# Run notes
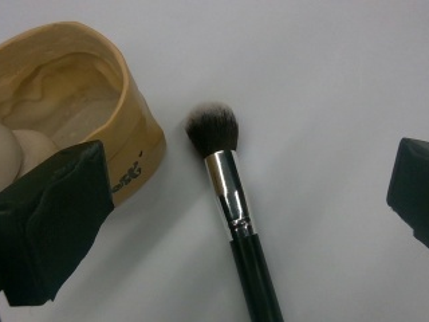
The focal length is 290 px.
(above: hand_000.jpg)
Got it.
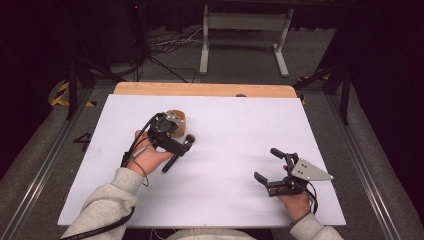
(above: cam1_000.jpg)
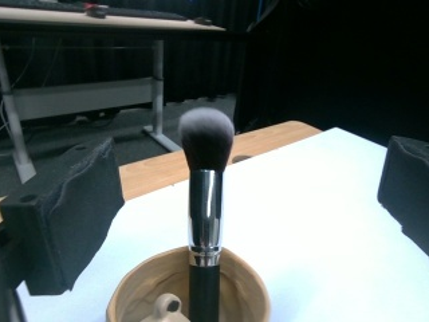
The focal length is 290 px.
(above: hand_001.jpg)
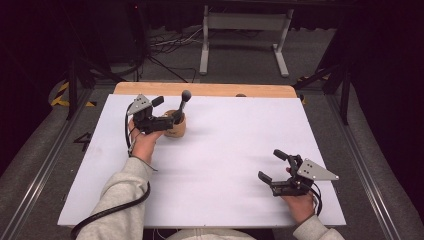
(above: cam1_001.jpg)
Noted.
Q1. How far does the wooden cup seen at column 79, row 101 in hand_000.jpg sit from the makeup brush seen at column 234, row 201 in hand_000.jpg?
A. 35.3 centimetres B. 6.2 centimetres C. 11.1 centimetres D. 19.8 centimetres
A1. C

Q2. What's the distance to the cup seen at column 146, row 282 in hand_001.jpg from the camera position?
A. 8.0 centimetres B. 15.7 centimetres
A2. B

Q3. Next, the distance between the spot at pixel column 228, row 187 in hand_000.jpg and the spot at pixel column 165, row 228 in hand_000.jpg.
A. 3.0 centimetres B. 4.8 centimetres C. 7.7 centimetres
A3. B

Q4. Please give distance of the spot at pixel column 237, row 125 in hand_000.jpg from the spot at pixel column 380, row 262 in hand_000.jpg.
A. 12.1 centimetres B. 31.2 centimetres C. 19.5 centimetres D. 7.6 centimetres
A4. A

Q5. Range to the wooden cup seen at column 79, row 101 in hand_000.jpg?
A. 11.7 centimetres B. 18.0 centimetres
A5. B

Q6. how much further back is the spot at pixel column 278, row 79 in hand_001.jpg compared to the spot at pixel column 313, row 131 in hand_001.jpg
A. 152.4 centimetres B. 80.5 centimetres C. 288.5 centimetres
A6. B

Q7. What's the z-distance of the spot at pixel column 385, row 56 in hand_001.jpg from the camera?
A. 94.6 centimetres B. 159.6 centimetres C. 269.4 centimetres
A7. A

